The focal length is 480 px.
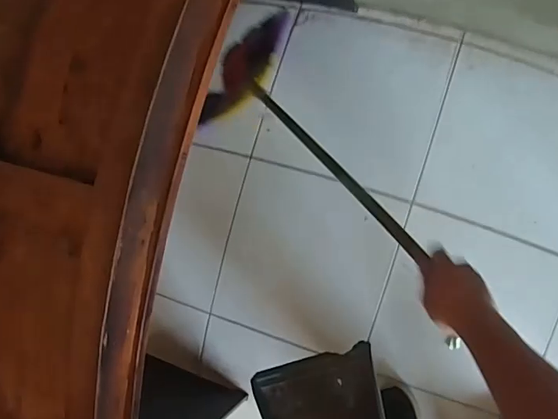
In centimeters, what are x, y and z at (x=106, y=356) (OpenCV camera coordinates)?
(-14.6, 11.5, 36.9)

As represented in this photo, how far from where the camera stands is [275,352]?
3.861ft

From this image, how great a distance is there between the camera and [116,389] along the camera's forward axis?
0.397 meters

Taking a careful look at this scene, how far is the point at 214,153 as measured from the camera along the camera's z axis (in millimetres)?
1222

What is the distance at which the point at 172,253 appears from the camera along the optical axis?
1265 mm

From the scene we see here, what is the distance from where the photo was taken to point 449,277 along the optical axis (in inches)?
21.39

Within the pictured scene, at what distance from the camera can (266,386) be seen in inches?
36.59

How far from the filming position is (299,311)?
113.9cm

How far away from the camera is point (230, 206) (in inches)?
47.31

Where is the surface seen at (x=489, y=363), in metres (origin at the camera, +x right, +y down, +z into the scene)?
(0.204, 0.144, 0.416)

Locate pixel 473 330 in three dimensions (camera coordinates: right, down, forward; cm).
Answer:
(20.3, 12.2, 46.2)

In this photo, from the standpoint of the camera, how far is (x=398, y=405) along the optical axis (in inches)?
39.88
